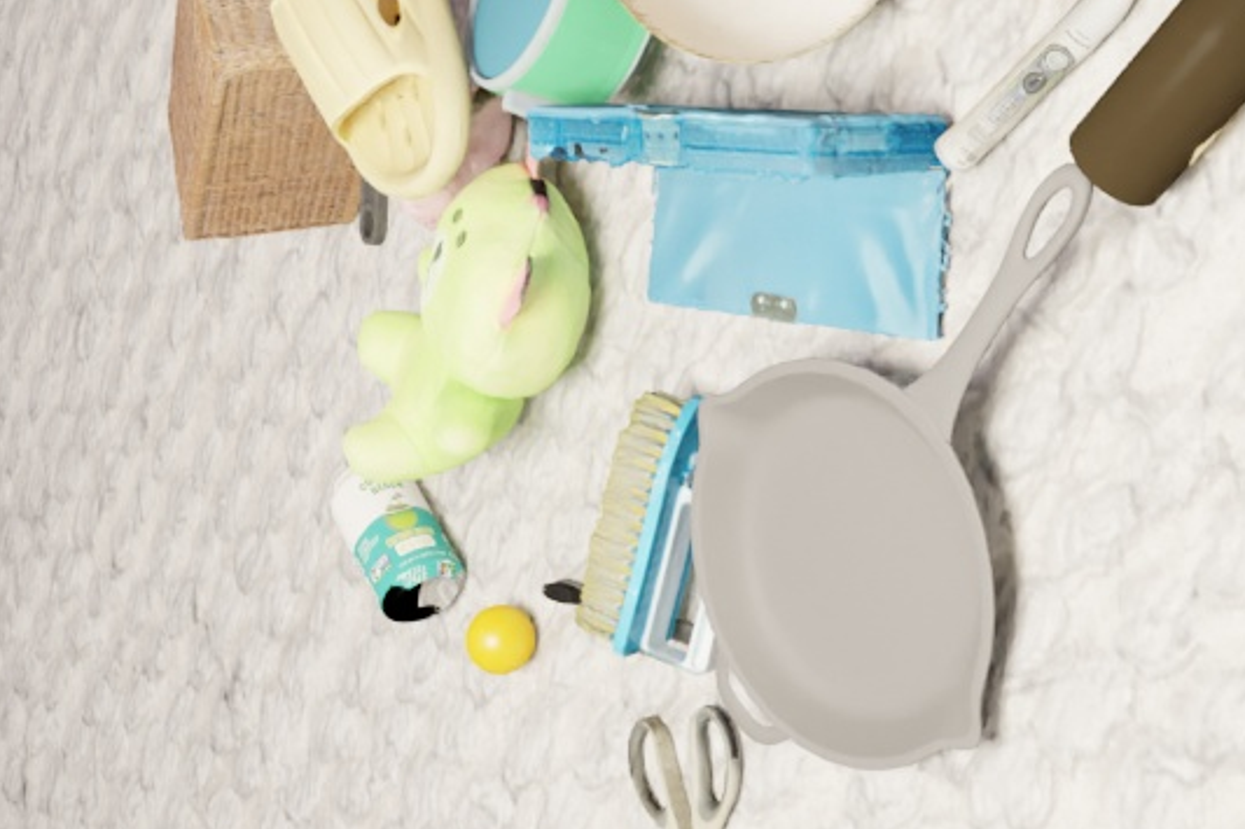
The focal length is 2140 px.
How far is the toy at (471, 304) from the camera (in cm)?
121.3
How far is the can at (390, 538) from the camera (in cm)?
132.1
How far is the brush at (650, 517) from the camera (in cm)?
109.7
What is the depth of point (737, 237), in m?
1.00
